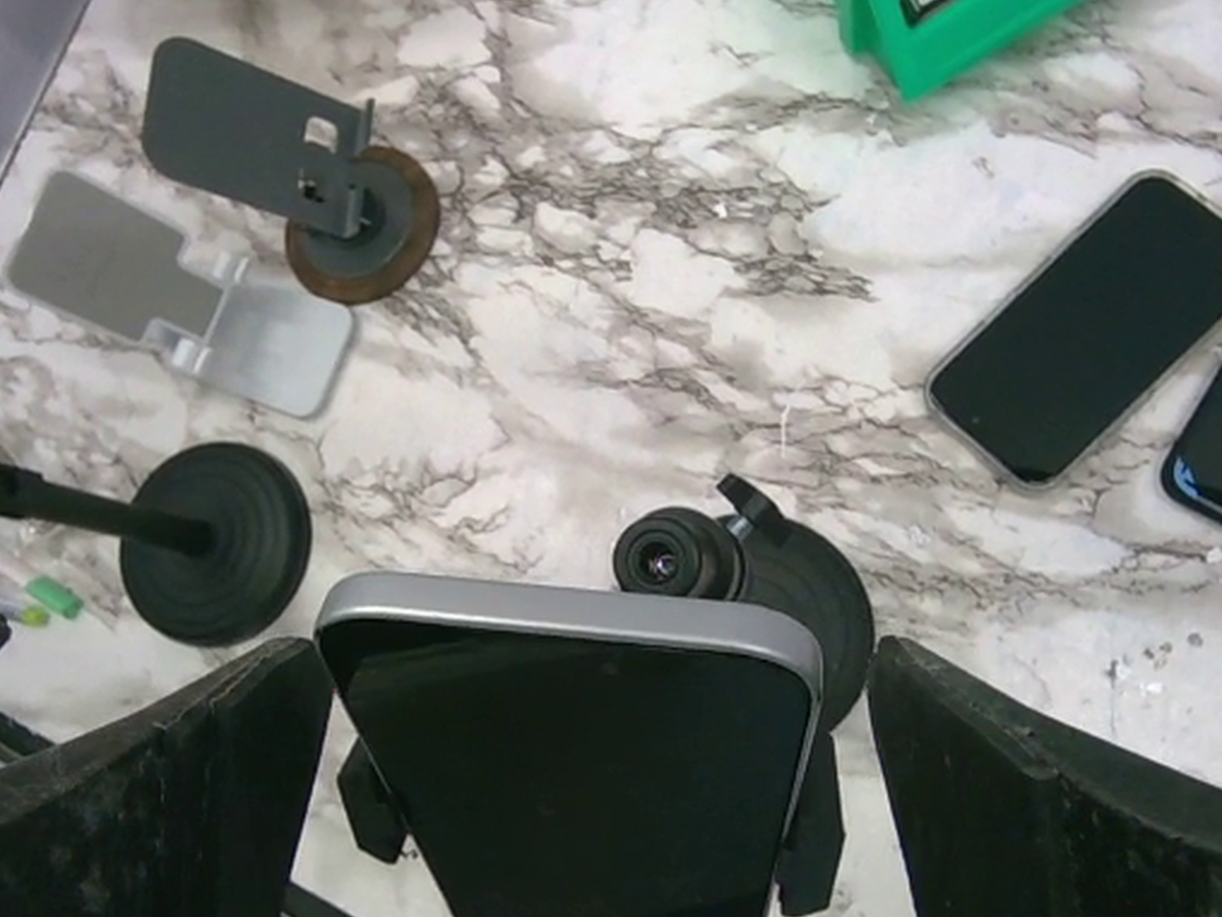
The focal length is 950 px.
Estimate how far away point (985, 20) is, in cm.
42.2
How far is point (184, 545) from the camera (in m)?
0.487
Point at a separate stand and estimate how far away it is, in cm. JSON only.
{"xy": [232, 131], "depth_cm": 43.2}
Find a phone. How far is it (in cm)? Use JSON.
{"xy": [1158, 268], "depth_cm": 41.5}
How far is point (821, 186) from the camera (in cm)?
46.9
